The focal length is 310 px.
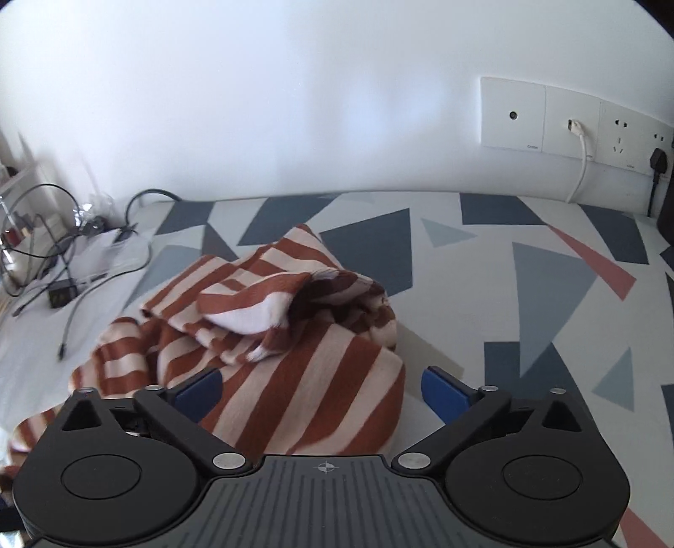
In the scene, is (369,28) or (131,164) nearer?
(369,28)

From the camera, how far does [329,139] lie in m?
0.371

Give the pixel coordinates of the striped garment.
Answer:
[269, 320]

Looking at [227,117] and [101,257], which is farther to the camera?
[101,257]

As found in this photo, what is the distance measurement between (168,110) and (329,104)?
0.818 ft

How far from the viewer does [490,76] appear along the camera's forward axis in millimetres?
257

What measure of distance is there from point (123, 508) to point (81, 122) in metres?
0.670

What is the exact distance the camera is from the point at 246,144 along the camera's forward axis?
40.1cm

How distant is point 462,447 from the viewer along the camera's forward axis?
61 millimetres

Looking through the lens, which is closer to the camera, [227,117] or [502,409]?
[502,409]

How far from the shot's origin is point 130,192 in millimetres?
502

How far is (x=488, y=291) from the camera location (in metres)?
0.248

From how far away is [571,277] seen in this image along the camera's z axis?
23.4cm

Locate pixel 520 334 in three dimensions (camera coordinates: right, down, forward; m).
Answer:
(0.155, 0.032, 0.211)

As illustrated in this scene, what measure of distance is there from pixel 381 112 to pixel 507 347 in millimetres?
292

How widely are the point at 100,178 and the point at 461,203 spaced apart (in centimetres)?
64.5

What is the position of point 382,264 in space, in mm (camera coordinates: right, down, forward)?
(57, -27, 297)

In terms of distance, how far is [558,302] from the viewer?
0.221 metres
